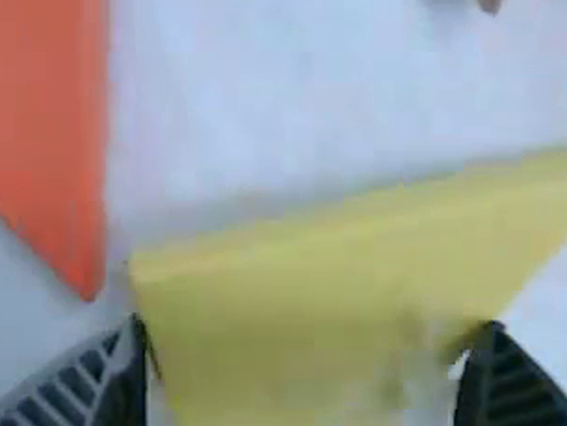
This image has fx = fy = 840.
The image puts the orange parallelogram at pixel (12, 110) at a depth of 0.114 metres.
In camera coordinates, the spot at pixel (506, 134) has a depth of 0.125 metres.
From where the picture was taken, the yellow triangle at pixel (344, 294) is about 0.118 metres away.
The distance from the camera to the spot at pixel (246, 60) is 0.121 metres.
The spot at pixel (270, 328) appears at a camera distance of 0.117 metres.
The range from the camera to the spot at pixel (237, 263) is 0.110 metres.
